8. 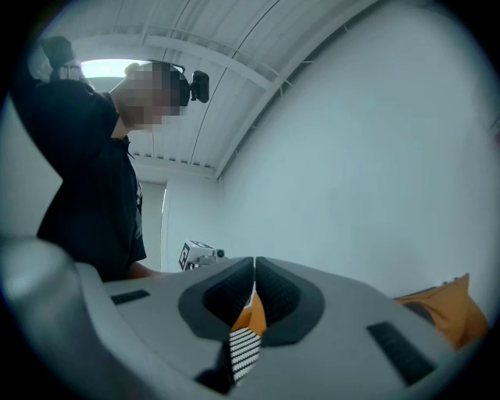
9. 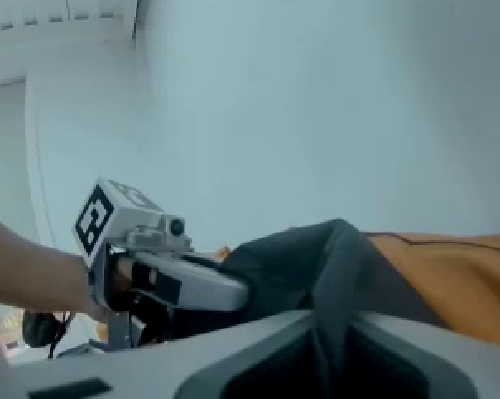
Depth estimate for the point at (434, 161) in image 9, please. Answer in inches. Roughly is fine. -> around 11 inches
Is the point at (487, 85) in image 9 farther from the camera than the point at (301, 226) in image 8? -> nope
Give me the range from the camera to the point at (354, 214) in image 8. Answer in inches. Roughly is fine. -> around 22 inches
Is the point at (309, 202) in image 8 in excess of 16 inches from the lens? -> yep
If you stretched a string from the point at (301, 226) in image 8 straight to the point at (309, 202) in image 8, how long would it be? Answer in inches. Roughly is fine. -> around 8 inches
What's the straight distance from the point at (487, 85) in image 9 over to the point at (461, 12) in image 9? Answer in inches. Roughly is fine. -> around 4 inches
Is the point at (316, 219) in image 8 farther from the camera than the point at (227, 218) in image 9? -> nope
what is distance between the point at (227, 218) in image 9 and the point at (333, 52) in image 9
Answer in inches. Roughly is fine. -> around 27 inches
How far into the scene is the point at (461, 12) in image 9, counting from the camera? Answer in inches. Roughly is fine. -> around 7 inches
